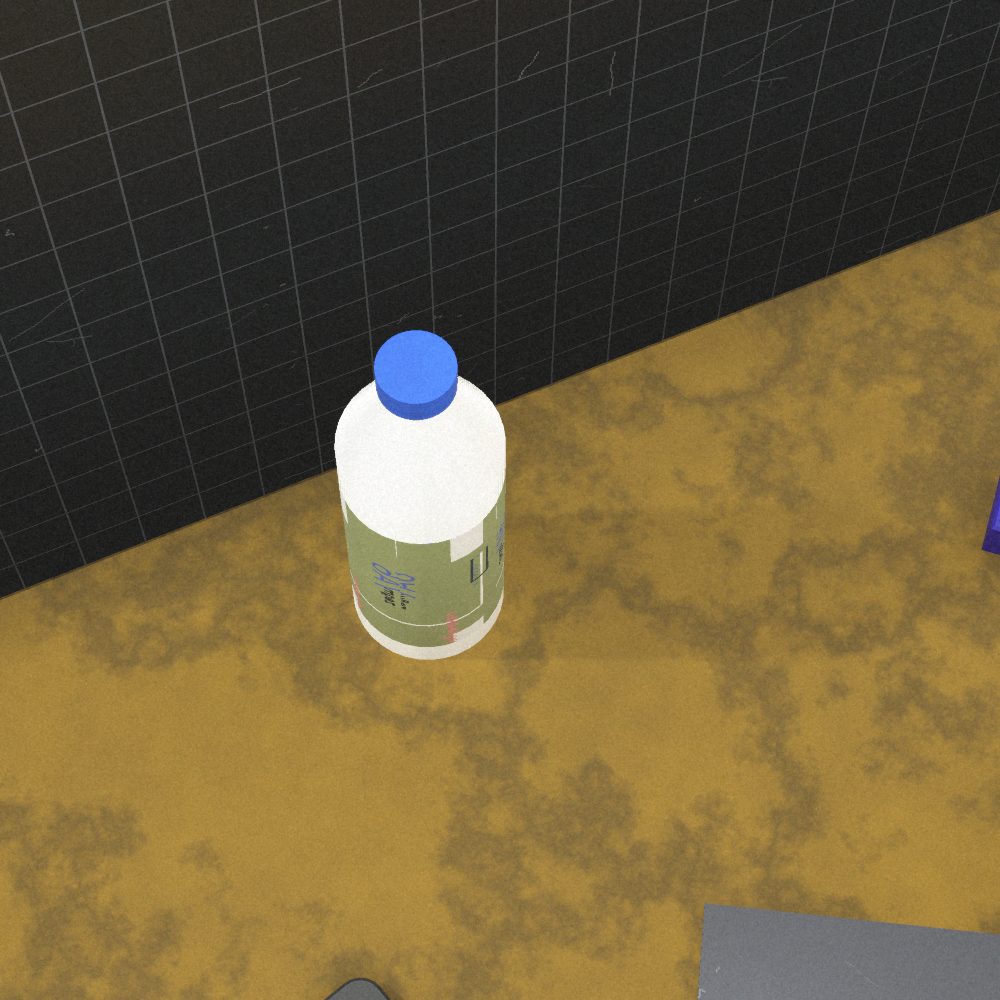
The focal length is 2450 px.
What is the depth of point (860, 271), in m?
1.135
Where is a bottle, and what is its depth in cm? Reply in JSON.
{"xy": [423, 501], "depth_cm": 91.7}
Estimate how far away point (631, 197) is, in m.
1.233
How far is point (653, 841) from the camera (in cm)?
101.9
